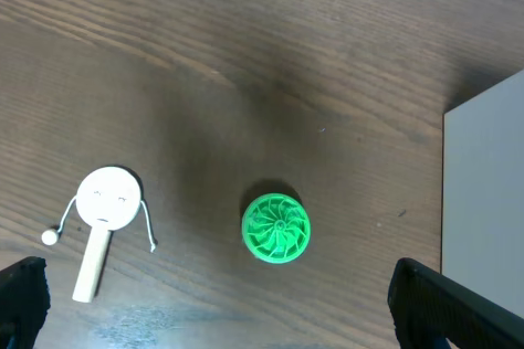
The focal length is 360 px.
which way would the white rattle have to go, left or right, to be in the middle of the frame horizontally?
(A) right (B) left
(A) right
In image coordinates, is the end effector's position right of the green ribbed disc?
(A) Yes (B) No
(B) No
Is 21 cm forward too short, in the sense that the gripper's fingertips would stop short of the green ribbed disc?
(A) Yes (B) No
(B) No
Is a 30 cm forward movement of the gripper going to overshoot the white rattle with the fingertips?
(A) Yes (B) No
(A) Yes
